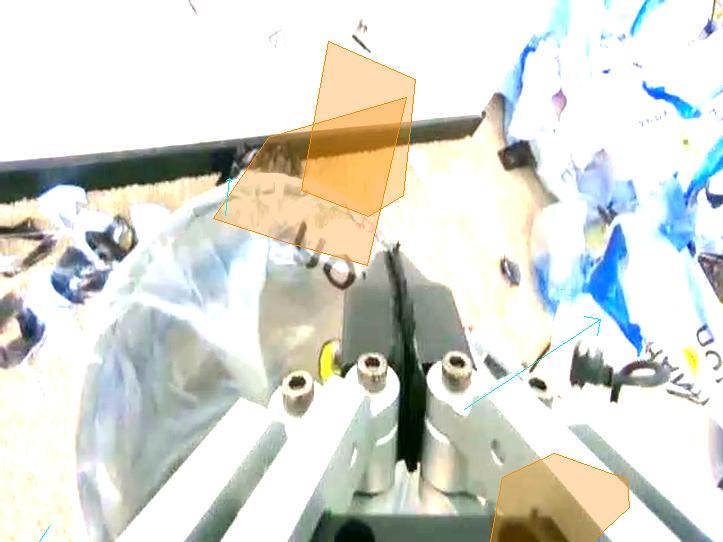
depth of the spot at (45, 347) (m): 0.406
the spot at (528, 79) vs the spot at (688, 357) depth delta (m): 0.187
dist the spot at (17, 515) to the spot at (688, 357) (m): 0.947
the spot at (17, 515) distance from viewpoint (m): 0.364
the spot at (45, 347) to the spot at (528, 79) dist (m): 0.918
